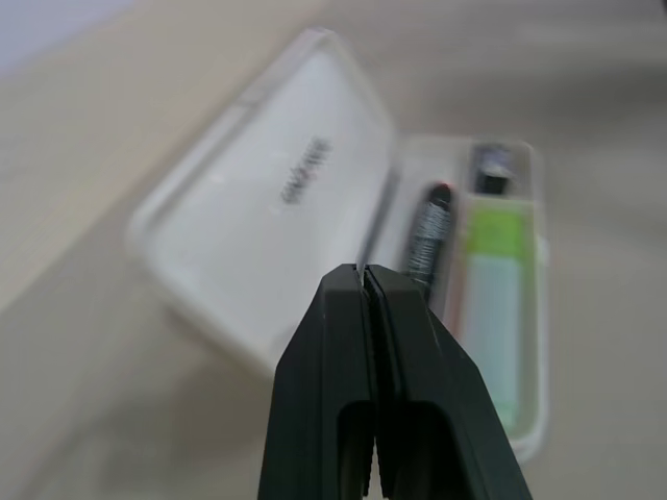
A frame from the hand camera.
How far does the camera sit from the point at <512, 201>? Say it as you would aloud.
Twenty-three centimetres.
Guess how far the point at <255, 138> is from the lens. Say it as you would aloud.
Seventeen centimetres.
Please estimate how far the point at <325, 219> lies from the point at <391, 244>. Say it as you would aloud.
Five centimetres.
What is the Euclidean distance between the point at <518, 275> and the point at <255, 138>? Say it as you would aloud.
Fourteen centimetres.
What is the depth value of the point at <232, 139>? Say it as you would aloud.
Sixteen centimetres.
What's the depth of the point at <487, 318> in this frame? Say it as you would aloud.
Eighteen centimetres.
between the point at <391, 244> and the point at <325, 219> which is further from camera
The point at <391, 244>.
